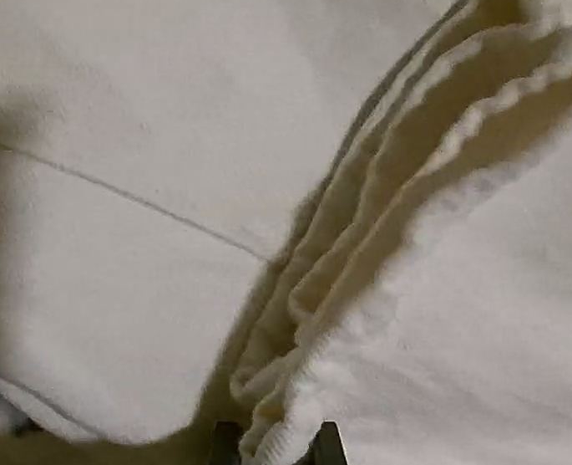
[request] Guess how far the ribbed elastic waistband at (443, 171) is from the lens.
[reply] 12.7 centimetres
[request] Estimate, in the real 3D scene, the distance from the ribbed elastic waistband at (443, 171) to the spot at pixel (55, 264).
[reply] 9.9 centimetres
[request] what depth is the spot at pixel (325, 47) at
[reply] 13.3 centimetres
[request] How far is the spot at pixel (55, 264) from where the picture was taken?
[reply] 11.3 centimetres
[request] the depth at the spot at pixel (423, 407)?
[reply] 14.8 centimetres
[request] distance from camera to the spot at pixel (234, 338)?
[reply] 13.0 centimetres
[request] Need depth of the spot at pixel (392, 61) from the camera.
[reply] 13.8 centimetres
